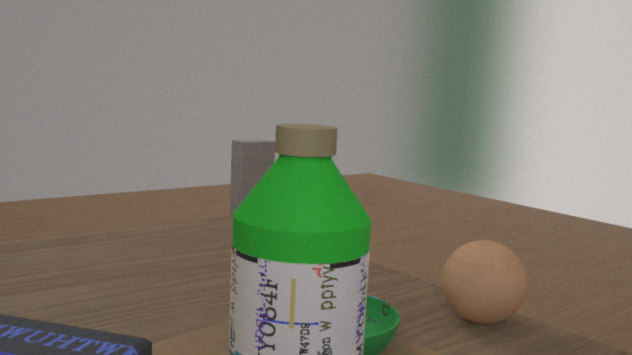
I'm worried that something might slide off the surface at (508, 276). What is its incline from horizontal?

About 65 degrees.

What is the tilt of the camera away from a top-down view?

About 81 degrees.

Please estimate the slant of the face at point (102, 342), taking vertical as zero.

About 90 degrees.

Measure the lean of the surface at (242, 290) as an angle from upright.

About 0 degrees.

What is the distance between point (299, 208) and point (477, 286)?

About 19.8 cm.

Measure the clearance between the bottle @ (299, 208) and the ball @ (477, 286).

About 12.6 cm.

